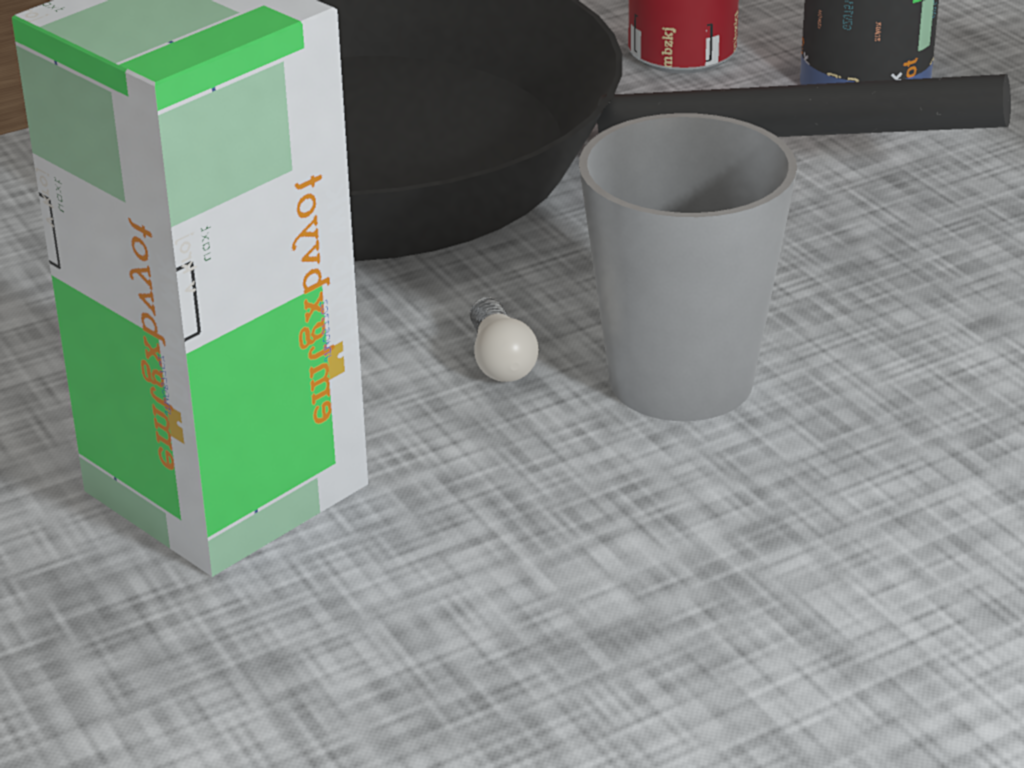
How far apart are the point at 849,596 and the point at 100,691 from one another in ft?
0.817

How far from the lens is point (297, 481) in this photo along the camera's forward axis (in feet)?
2.567

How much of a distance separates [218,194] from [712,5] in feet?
1.394

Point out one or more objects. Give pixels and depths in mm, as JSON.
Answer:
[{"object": "box", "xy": [200, 260], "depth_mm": 707}, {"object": "cup", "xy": [685, 265], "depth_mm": 794}]

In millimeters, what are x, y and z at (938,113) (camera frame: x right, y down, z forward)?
(173, -110, 914)

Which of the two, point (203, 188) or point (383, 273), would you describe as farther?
point (383, 273)

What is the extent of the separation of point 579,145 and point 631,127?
0.414 ft

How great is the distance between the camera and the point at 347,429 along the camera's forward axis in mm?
791

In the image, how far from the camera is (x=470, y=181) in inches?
35.90

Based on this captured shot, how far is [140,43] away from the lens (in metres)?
0.688

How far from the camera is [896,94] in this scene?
3.015 ft

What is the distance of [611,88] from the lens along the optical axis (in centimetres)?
97.3

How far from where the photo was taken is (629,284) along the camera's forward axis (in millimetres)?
809

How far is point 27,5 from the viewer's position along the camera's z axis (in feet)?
10.981

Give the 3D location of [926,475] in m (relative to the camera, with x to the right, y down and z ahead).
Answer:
(0.149, 0.033, 0.812)

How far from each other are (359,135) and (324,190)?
298mm

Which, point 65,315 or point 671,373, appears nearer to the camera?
point 65,315

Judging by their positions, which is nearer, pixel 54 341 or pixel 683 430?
pixel 683 430
